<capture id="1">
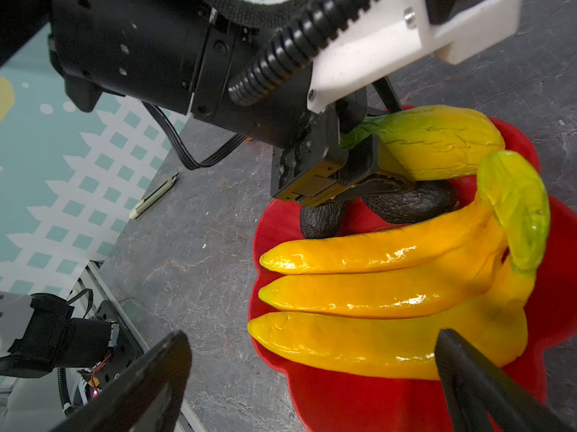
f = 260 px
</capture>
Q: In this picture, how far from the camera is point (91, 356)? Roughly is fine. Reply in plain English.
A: The depth is 42 cm.
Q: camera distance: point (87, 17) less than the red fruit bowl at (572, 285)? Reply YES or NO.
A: YES
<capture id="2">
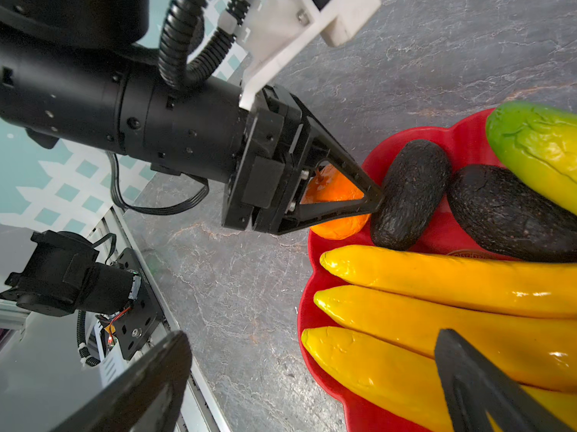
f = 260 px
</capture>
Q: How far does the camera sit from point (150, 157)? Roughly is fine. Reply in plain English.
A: That's 15 cm.
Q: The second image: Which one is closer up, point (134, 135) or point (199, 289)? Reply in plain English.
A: Should be point (134, 135).
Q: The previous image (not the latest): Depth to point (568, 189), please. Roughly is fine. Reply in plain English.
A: That's 17 cm.
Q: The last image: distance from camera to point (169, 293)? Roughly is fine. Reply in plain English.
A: That's 41 cm.
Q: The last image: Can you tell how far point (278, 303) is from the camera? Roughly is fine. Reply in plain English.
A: Its depth is about 29 cm.
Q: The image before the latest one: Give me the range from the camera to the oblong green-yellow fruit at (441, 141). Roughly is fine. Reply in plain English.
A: Close to 16 cm.
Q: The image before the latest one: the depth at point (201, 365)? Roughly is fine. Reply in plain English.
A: 33 cm or so.
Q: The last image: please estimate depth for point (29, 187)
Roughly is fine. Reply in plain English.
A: Its depth is about 58 cm.
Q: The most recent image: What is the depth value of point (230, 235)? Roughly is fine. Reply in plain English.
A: Around 38 cm.
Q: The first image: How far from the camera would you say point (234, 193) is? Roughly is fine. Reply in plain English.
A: Estimated at 44 cm.
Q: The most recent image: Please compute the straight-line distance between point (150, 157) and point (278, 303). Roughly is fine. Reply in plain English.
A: Close to 20 cm.
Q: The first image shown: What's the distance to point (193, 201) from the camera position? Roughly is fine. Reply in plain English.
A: 51 cm.
